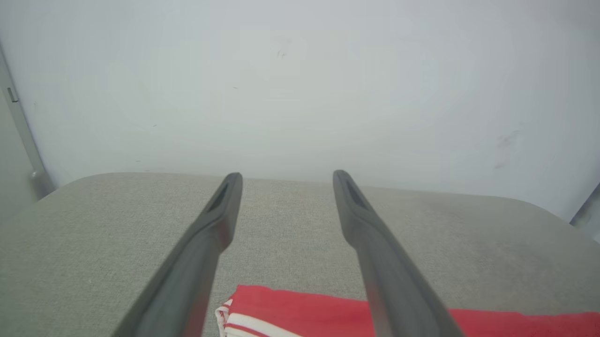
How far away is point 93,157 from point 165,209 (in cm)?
47.5

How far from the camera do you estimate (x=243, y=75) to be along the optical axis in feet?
1.86

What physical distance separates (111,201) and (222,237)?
0.42m

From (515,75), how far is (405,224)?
585 mm

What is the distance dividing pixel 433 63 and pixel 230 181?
67.2 cm

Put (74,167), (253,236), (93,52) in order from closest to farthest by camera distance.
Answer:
(253,236) → (93,52) → (74,167)

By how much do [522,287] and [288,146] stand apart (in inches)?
21.16

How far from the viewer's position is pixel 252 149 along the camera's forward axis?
0.66 meters

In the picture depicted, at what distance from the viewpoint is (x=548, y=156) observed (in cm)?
73.7

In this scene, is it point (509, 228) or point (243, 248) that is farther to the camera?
point (509, 228)

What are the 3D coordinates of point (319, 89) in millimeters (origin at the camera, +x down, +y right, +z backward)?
(-182, 55, -595)

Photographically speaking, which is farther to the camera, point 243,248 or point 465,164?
point 465,164

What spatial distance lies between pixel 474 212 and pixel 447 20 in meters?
0.46

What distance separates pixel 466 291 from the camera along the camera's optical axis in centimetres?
28.7

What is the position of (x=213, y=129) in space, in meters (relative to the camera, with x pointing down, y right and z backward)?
(-0.083, -0.231, -0.624)

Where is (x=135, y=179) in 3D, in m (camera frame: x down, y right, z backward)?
(0.039, -0.331, -0.462)

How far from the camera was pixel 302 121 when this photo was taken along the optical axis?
0.63m

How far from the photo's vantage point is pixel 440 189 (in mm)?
764

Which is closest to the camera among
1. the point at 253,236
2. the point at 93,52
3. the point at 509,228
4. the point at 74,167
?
the point at 253,236

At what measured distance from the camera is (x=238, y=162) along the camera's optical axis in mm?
670

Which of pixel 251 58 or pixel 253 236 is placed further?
pixel 251 58

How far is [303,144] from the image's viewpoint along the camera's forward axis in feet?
2.15

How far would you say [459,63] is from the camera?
1.940ft
